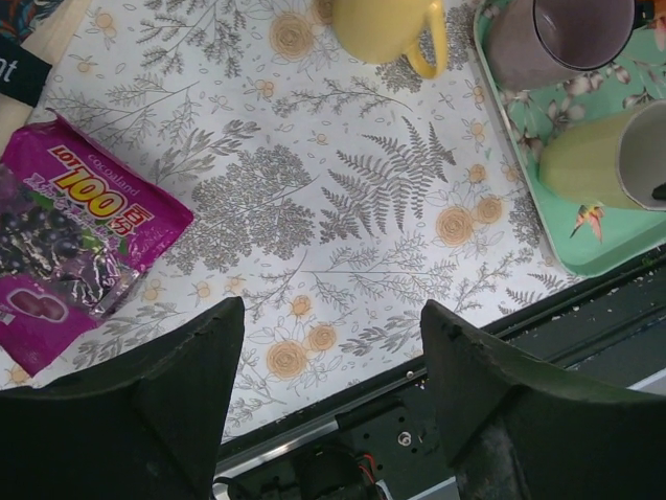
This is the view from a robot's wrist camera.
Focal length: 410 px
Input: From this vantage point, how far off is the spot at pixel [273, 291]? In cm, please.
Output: 39.3 centimeters
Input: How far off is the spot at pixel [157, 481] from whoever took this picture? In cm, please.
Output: 7.8 centimeters
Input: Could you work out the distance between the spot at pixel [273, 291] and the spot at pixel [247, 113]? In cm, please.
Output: 16.6 centimeters
